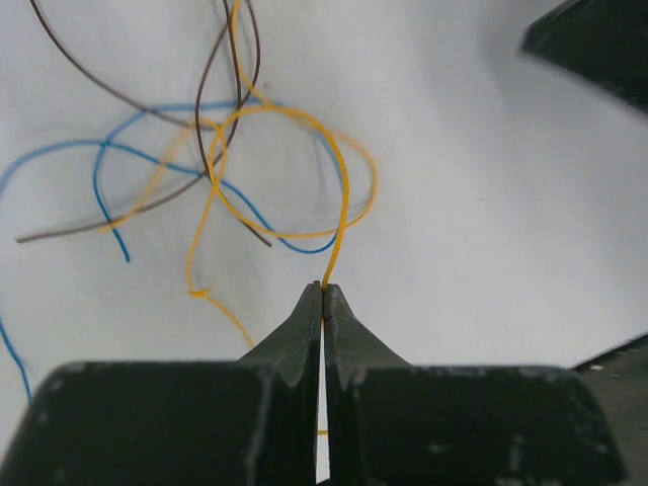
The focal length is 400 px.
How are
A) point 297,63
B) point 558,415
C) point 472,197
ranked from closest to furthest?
point 558,415 < point 297,63 < point 472,197

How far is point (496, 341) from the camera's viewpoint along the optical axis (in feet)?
0.87

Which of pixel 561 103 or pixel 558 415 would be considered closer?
pixel 558 415

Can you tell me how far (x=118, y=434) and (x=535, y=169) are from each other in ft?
0.89

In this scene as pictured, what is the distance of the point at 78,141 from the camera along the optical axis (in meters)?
0.22

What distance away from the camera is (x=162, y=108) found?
0.22 meters

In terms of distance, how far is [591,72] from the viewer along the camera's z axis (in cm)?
16.6

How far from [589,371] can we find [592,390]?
1.5 cm

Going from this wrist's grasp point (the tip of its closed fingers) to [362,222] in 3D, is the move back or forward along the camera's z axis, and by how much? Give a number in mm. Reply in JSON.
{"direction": "forward", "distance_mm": 94}

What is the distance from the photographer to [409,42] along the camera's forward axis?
229mm

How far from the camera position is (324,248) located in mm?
244

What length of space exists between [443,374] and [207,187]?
0.22 metres

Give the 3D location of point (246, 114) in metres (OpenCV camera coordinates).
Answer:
(-0.047, -0.076, 0.228)

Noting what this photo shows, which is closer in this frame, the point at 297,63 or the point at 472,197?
the point at 297,63

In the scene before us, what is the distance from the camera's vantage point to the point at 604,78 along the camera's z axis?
0.16 m

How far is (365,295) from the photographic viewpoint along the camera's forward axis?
0.825ft

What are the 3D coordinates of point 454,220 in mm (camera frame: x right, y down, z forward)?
(80, -16, 248)

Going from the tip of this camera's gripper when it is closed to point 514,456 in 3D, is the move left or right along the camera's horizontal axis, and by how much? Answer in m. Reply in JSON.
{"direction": "right", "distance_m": 0.016}

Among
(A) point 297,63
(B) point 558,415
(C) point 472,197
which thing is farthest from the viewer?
(C) point 472,197

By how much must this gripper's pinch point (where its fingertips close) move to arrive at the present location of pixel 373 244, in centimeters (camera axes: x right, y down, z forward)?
(3.0, -1.9, 9.7)

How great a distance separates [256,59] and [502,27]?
0.15 m

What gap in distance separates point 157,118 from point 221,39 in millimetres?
57

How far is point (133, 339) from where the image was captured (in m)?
0.24

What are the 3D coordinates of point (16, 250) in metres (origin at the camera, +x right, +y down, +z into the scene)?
(-0.181, 0.003, 0.228)

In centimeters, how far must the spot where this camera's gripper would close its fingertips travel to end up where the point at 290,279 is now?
9.9

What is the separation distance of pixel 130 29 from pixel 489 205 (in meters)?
0.23
